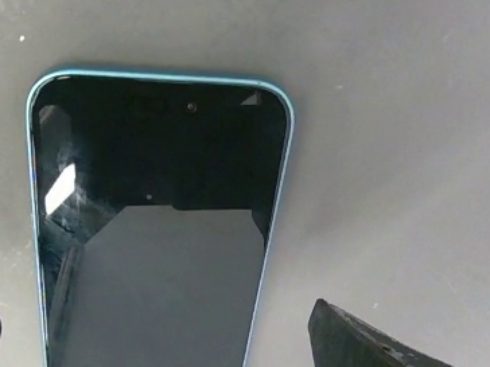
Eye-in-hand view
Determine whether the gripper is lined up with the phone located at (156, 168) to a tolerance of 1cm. Nope.
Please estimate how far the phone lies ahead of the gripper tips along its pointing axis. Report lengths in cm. 3.6
